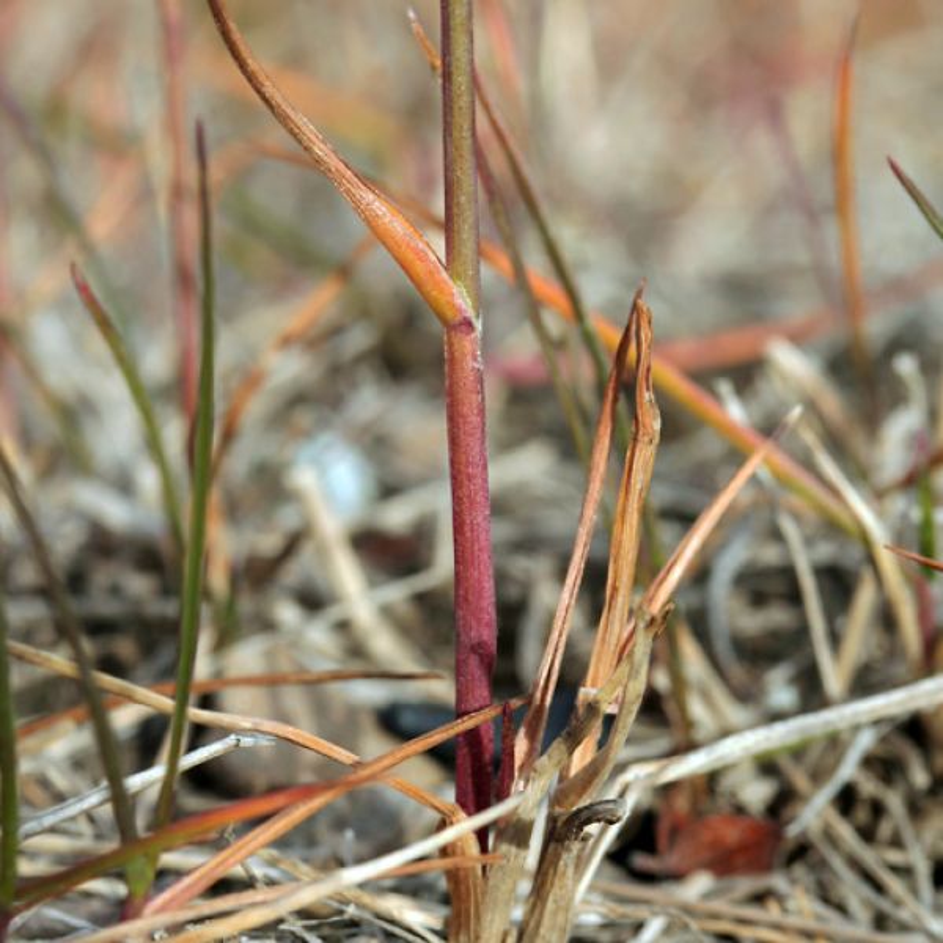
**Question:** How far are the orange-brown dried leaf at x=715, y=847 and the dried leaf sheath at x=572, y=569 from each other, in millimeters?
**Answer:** Roughly 27 mm

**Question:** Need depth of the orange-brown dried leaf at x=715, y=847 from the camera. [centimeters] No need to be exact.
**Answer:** Roughly 12 cm

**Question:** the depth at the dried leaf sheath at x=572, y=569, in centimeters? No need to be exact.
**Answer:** Roughly 10 cm

